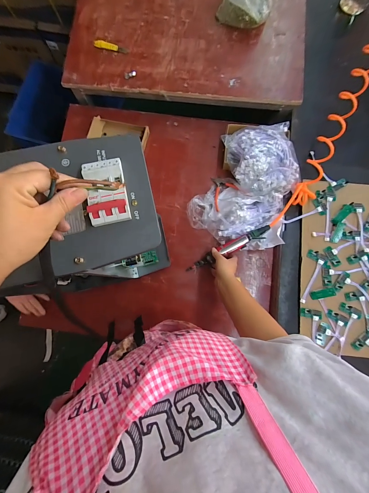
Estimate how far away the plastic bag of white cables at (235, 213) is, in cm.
72.5
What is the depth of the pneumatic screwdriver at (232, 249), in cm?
70.8
